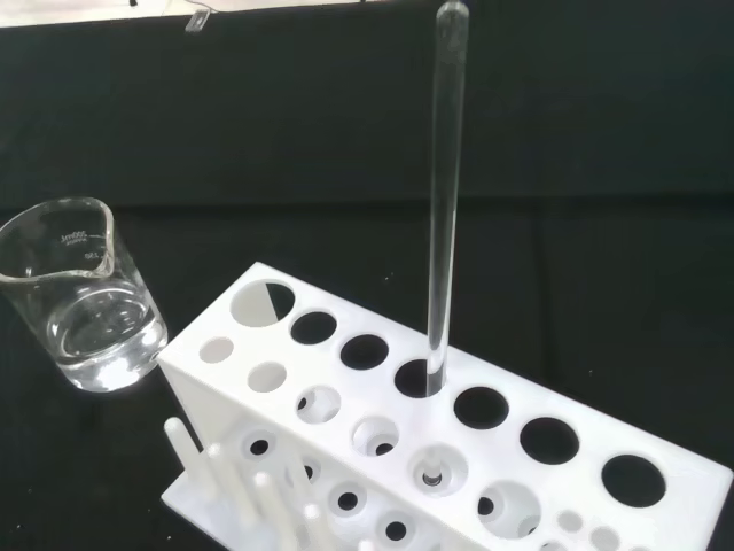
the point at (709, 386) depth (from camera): 0.374 m.
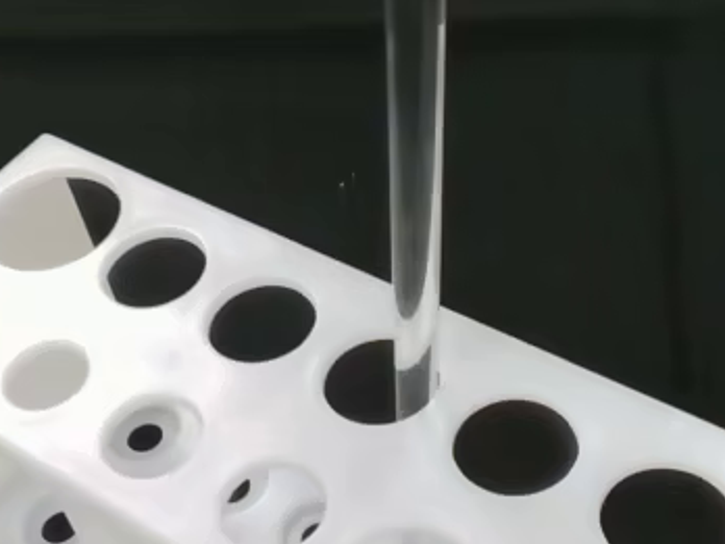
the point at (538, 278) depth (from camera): 0.367 m.
